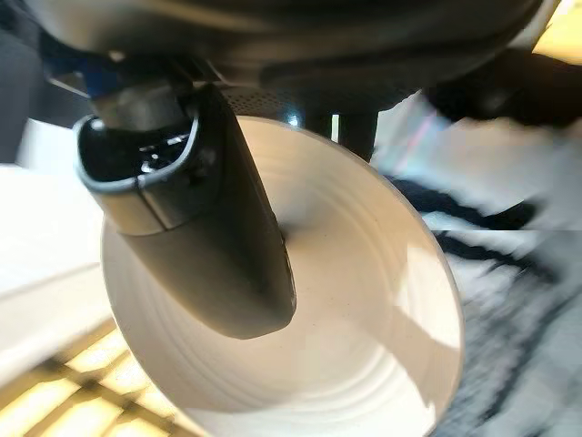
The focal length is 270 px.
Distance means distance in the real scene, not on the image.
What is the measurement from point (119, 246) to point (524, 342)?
45.6 cm

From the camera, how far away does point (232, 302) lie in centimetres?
7.5

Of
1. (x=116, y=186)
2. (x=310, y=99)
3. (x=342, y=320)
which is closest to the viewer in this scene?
(x=116, y=186)

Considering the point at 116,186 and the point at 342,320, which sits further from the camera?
the point at 342,320

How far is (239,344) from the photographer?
161mm

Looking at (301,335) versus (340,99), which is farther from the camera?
(301,335)

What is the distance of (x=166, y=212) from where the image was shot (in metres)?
0.053

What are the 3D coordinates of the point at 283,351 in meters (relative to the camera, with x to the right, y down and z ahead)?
(-0.004, 0.071, 0.158)

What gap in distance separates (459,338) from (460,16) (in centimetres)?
10.7

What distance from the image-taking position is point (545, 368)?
0.348 metres

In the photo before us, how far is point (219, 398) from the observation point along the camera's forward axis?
15.5 cm

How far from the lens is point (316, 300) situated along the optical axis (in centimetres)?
15.0

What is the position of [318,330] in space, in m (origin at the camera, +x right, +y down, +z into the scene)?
(0.015, 0.056, 0.152)

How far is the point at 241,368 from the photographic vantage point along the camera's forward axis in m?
0.160

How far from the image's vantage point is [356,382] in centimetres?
14.4

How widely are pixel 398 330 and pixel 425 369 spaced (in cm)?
1.9

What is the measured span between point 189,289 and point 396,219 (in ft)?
0.244

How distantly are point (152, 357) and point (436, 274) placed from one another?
156 millimetres

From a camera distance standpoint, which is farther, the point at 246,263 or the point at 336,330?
the point at 336,330

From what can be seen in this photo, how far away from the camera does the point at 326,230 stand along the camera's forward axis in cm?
12.6

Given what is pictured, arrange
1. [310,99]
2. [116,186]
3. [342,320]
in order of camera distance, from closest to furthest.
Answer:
[116,186]
[310,99]
[342,320]

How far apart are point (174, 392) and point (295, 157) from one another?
144 mm

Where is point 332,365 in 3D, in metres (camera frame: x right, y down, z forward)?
(0.023, 0.075, 0.150)
